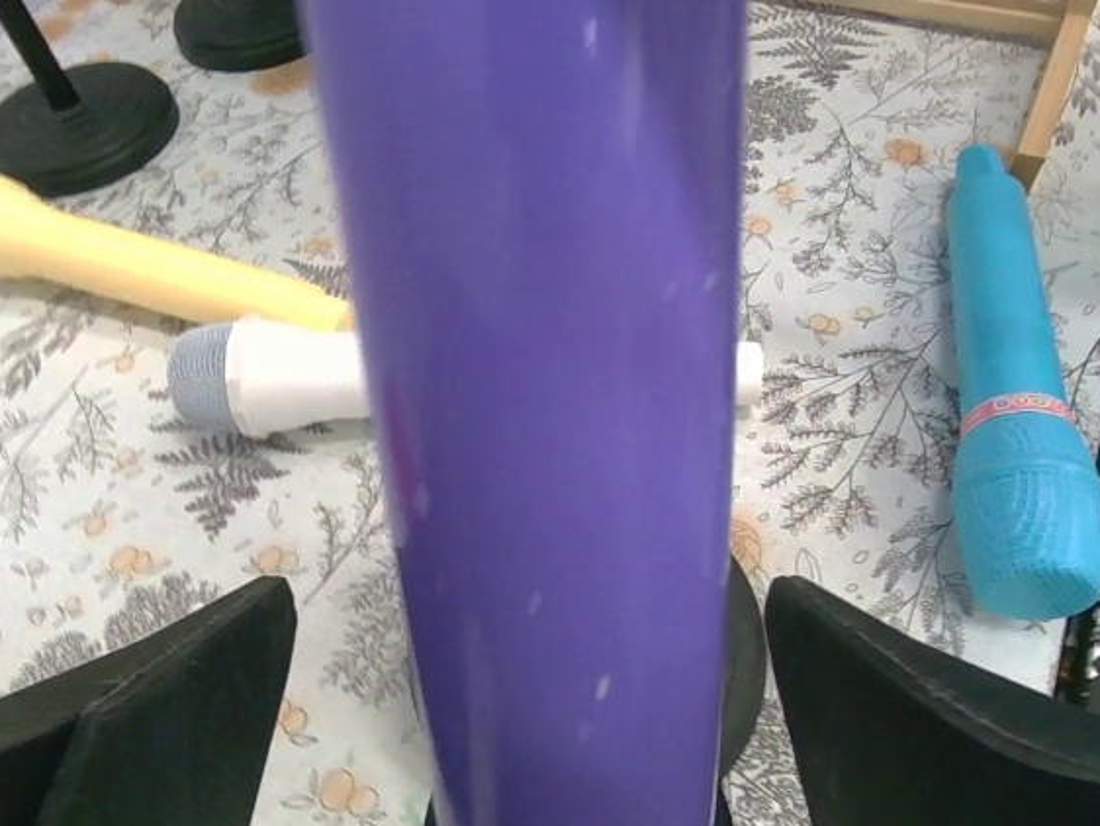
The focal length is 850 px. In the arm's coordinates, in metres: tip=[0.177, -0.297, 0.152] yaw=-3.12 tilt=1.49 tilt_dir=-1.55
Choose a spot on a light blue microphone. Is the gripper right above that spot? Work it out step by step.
Light blue microphone: pixel (1028, 494)
Going straight down, the gripper lands at: (578, 797)
Offset right in the image ≈ 0.145 m
Offset up in the image ≈ 0.076 m
Image right, in the arm's axes = (cos(yaw), sin(yaw)) = (cos(-3.12), sin(-3.12)) = (-1.000, -0.022)
Image up, in the arm's axes = (-sin(yaw), cos(yaw)) = (0.022, -1.000)
Move = offset right · image right + offset up · image up = 0.145 · (-1.000, -0.022) + 0.076 · (0.022, -1.000) = (-0.143, -0.079) m
New position = tip + move = (0.177, -0.297) + (-0.143, -0.079) = (0.034, -0.376) m
Length of the move = √((-0.143)² + (-0.079)²) = 0.163 m
Lined up (within 0.02 m)? 0.163 ≥ 0.02, so no
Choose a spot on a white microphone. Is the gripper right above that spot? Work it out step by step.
White microphone: pixel (263, 376)
Going straight down, the gripper lands at: (578, 797)
Offset right in the image ≈ -0.116 m
Offset up in the image ≈ 0.149 m
Image right, in the arm's axes = (cos(yaw), sin(yaw)) = (cos(-3.12), sin(-3.12)) = (-1.000, -0.022)
Image up, in the arm's axes = (-sin(yaw), cos(yaw)) = (0.022, -1.000)
Move = offset right · image right + offset up · image up = -0.116 · (-1.000, -0.022) + 0.149 · (0.022, -1.000) = (0.119, -0.146) m
New position = tip + move = (0.177, -0.297) + (0.119, -0.146) = (0.296, -0.443) m
Length of the move = √(0.119² + (-0.146)²) = 0.188 m
Lined up (within 0.02 m)? 0.188 ≥ 0.02, so no
